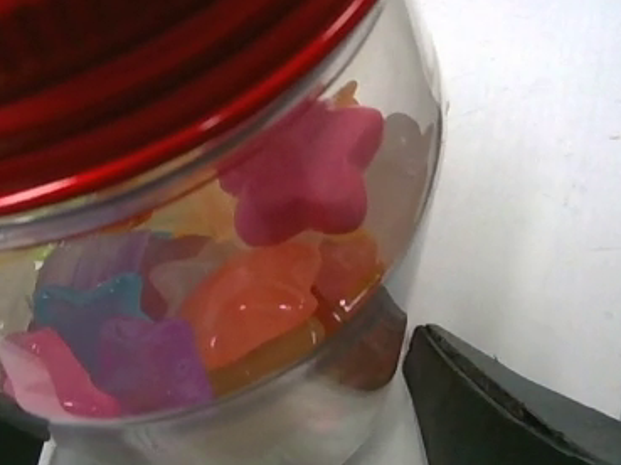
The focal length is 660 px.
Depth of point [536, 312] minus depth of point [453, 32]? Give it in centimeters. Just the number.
-4.2
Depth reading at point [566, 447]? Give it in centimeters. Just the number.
8.2
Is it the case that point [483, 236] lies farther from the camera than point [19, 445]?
Yes
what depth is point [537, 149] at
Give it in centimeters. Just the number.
18.1
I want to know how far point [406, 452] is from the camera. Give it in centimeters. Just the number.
14.5
